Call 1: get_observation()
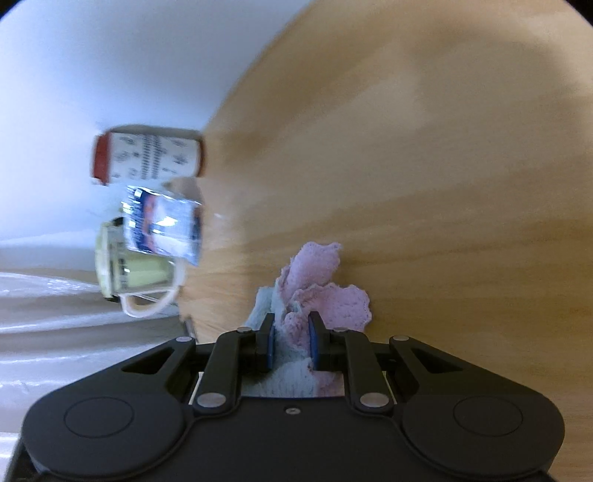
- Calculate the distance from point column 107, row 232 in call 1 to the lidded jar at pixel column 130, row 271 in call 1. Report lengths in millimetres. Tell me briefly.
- 95 millimetres
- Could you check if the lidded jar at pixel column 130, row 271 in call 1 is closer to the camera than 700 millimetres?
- yes
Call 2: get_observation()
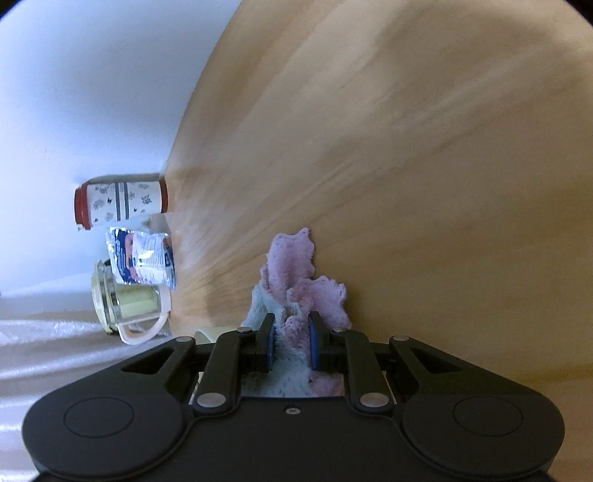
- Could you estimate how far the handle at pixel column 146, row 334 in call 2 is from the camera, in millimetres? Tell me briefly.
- Maybe 640 millimetres.
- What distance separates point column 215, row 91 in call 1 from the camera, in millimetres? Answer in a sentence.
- The camera is 316 millimetres from point column 215, row 91 in call 1.
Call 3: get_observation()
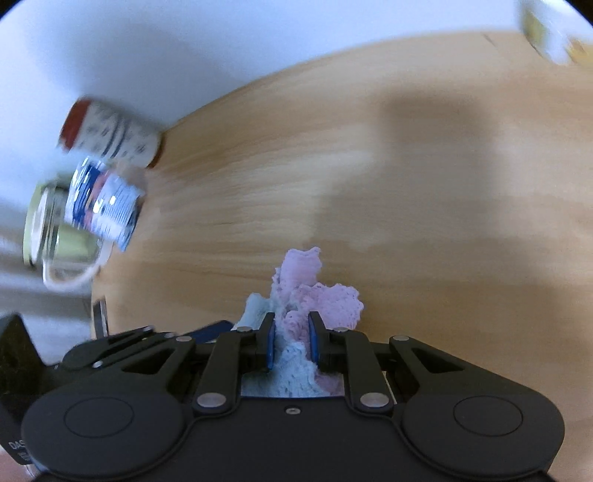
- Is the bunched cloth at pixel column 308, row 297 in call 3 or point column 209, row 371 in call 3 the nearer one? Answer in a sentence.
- Point column 209, row 371 in call 3 is closer to the camera.
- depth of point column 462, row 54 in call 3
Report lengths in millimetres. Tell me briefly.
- Approximately 154 millimetres.
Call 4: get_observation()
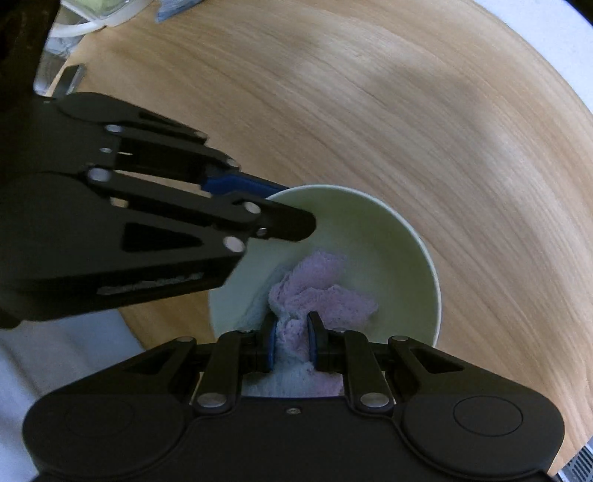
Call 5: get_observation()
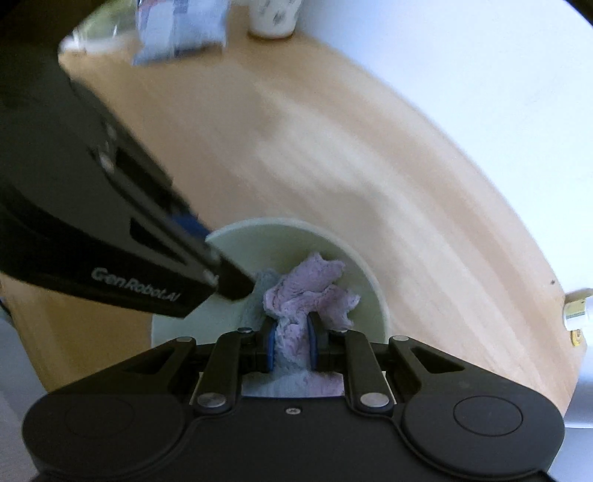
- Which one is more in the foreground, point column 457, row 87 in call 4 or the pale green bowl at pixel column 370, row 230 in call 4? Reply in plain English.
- The pale green bowl at pixel column 370, row 230 in call 4.
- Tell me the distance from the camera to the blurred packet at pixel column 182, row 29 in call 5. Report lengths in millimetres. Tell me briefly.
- Somewhere near 259 millimetres.
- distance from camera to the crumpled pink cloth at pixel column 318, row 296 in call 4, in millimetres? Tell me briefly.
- Estimated at 138 millimetres.
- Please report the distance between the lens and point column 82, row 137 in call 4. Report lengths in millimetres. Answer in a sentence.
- It's about 66 millimetres away.
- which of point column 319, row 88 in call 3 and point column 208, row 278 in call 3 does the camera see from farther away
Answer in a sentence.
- Point column 208, row 278 in call 3 is the farther one.
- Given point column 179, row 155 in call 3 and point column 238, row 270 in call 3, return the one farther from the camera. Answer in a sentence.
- Point column 179, row 155 in call 3 is further away.
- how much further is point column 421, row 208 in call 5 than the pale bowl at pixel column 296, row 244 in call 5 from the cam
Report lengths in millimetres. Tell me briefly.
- 84 millimetres more distance.
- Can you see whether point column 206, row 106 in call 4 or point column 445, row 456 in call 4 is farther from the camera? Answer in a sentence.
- The farther one is point column 206, row 106 in call 4.
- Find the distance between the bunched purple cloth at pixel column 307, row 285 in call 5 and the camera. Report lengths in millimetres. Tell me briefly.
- 145 millimetres, roughly.
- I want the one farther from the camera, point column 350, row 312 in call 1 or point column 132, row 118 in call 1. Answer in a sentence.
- Point column 132, row 118 in call 1 sits farther back.
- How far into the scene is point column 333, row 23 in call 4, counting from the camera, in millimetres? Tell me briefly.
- 175 millimetres from the camera.
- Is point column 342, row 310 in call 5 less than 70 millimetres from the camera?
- no
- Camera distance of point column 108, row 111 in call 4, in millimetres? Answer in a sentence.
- It's roughly 81 millimetres from the lens.
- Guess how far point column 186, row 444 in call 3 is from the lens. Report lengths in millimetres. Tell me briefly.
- About 43 millimetres from the camera.
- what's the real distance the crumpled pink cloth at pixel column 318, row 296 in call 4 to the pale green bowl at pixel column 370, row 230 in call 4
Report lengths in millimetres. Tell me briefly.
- Estimated: 41 millimetres.
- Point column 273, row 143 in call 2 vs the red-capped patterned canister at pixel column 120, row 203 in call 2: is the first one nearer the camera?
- yes
